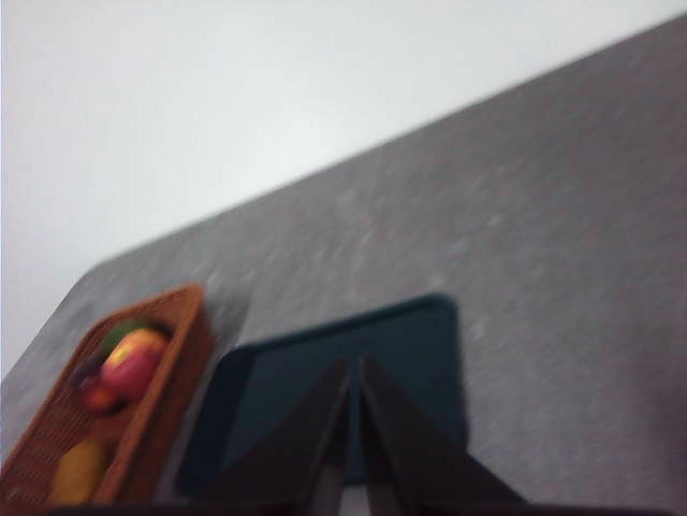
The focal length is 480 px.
For the log: distance between the point at (x=199, y=405) and the plate at pixel (x=408, y=344)?
Answer:
24 centimetres
Are the camera and the plate at pixel (x=408, y=344) separated by more than 20 centimetres? Return a boolean.
Answer:
true
how far is the point at (x=156, y=205) from the point at (x=265, y=444) in real life
Answer:
Around 90 centimetres, point to point.
When you look at this picture and think about how far things are from the camera, which would you say is nearer, the point at (x=261, y=221) or the point at (x=265, y=444)?
Answer:
The point at (x=265, y=444) is closest.
